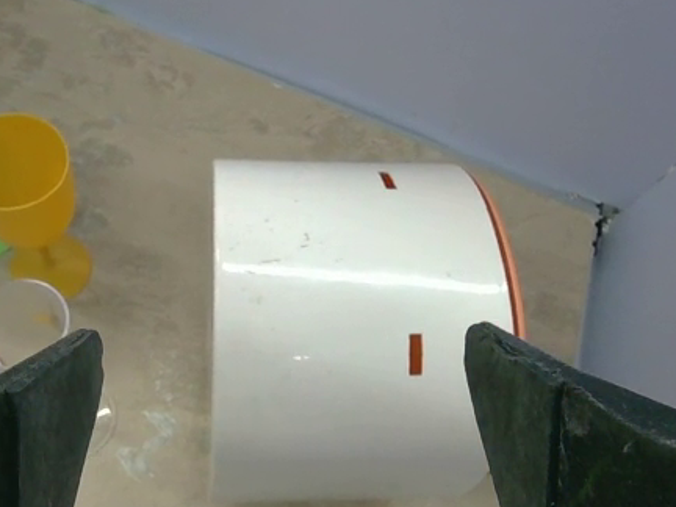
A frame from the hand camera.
[request] Find the distance between the point at (664,418) and the camera.
[reply] 3.6 in
[request] please estimate depth for the point at (371,72)
[reply] 28.5 in
[request] Which is the more faraway one, the point at (485,222) or the point at (368,77)?
[reply] the point at (368,77)
